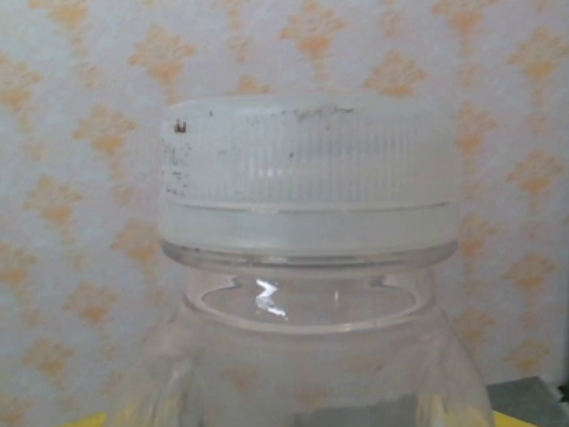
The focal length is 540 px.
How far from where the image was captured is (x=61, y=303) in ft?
1.97

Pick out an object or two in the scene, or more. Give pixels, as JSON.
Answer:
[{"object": "clear white-capped bottle", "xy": [306, 307]}]

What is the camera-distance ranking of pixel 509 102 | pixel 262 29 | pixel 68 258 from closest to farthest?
pixel 262 29
pixel 509 102
pixel 68 258

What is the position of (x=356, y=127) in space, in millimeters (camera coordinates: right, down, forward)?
(10, -11, 72)

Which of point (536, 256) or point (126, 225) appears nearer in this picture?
point (126, 225)

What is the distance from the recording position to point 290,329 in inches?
3.02

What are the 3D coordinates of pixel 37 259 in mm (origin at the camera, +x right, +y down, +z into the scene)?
(-262, 49, 577)

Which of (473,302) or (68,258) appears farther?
(473,302)

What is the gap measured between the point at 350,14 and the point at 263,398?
1.554 feet

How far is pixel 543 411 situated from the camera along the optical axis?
629 mm

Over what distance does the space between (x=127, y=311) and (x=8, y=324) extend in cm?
13.2

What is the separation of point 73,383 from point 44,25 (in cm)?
40.4

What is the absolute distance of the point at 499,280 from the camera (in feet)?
2.03

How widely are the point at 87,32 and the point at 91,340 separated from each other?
0.34 metres

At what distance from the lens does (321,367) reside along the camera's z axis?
73mm

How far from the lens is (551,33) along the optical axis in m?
0.51

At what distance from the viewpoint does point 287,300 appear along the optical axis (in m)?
0.08

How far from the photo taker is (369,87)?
522 millimetres
